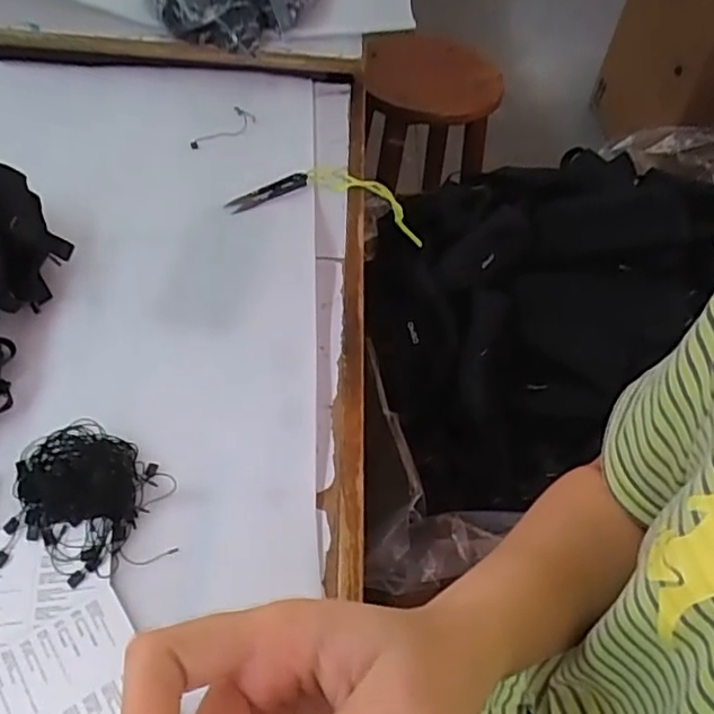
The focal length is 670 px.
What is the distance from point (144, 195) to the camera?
0.930m

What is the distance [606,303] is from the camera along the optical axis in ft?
2.923

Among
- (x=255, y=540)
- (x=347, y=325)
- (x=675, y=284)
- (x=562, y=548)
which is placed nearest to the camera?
(x=562, y=548)

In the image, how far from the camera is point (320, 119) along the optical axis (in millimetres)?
890

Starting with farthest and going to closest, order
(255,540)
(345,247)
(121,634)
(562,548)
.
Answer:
(345,247), (255,540), (121,634), (562,548)

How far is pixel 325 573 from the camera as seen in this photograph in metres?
0.445

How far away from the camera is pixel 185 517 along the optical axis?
0.455 meters

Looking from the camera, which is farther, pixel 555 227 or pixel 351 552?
pixel 555 227

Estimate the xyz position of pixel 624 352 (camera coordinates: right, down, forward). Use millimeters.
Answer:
(349, -4, 893)

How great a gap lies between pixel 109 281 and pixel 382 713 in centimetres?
50.5

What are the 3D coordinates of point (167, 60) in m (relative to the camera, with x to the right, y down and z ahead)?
(-0.229, -0.355, 0.822)

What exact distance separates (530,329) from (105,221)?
23.92 inches

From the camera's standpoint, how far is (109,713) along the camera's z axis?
14.53 inches

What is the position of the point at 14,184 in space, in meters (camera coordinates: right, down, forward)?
(-0.298, -0.149, 0.580)

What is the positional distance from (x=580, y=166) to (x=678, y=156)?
20.3 centimetres

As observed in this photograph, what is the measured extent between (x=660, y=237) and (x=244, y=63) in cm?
58.9

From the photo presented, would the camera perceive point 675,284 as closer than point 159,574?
No

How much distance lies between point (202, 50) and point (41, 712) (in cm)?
72.5

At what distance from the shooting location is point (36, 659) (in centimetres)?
38.4

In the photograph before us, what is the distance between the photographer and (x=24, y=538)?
0.433 metres

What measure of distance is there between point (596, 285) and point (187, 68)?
0.580 m

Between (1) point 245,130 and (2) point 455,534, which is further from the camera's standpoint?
(1) point 245,130

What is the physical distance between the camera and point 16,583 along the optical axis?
1.359 feet
